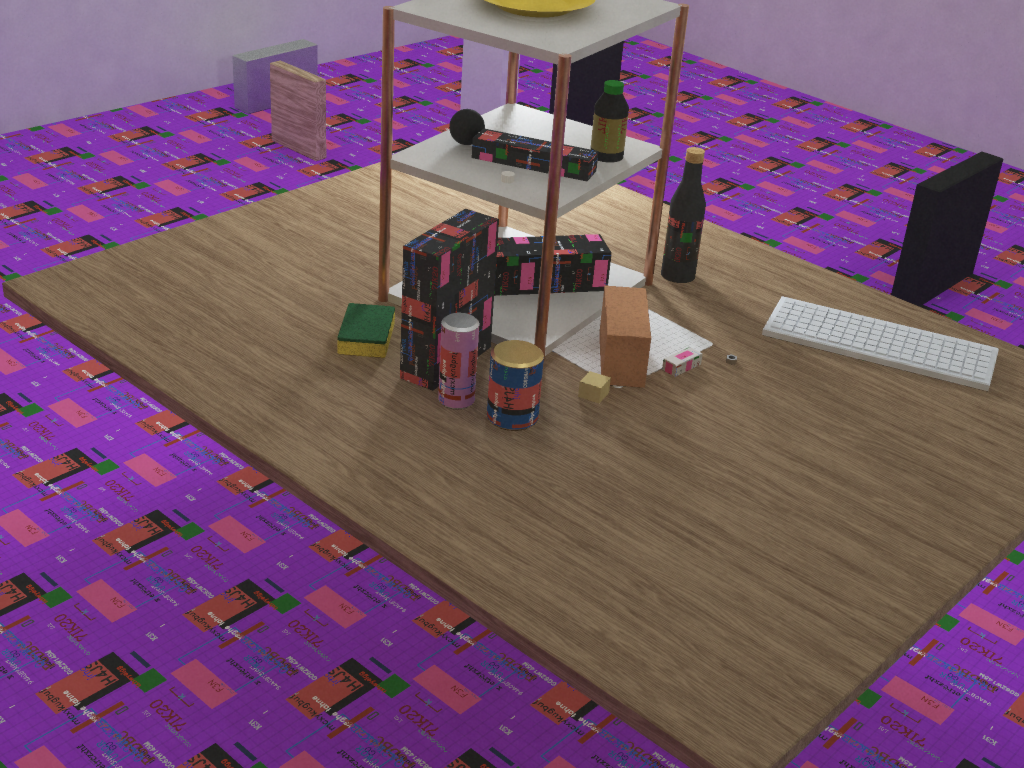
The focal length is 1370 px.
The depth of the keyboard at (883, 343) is 2.19 metres.
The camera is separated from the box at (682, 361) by 2.09 metres.
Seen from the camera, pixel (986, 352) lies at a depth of 2.18 metres.
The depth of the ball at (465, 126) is 2.14 metres.
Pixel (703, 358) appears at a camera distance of 2.14 metres.
